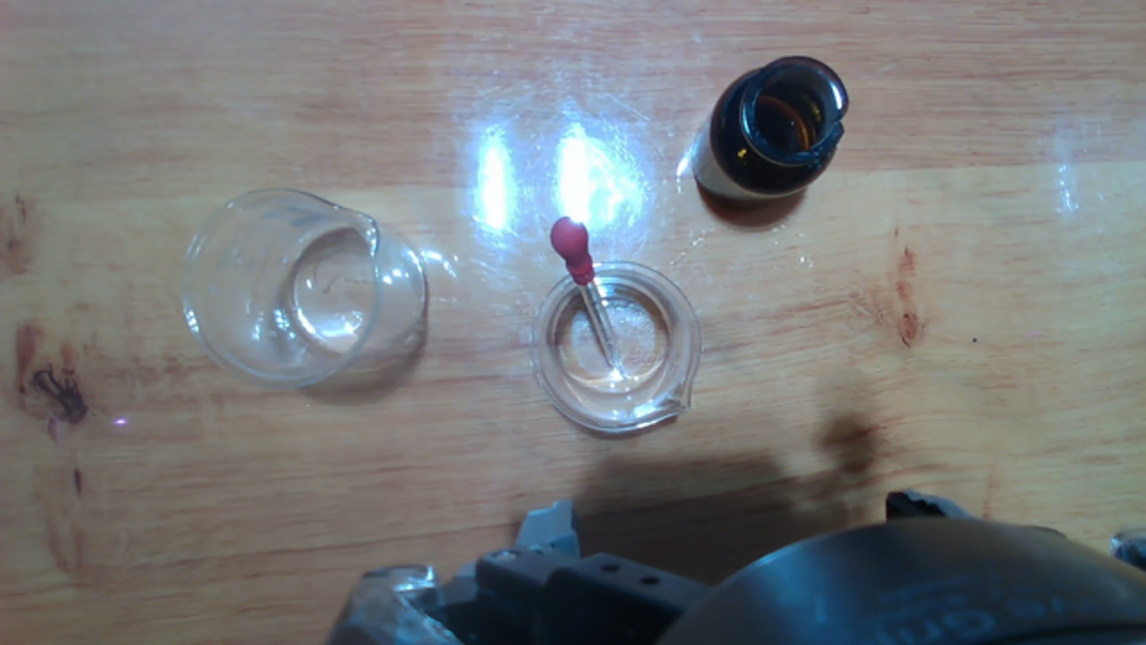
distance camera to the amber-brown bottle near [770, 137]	33 cm
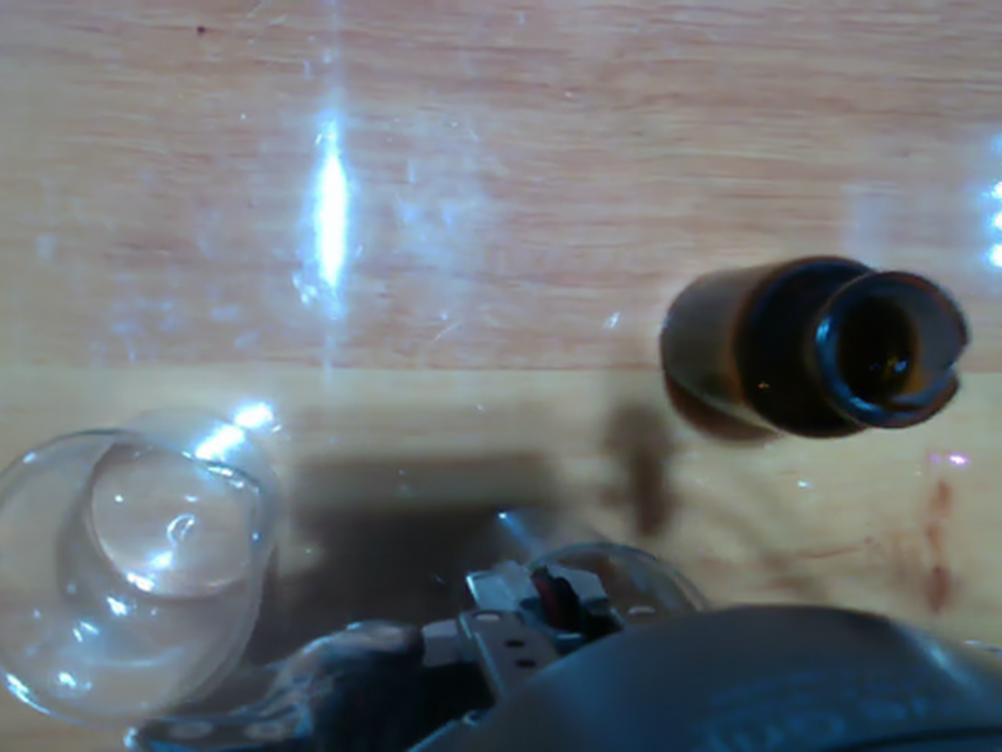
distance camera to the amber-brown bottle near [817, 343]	25 cm
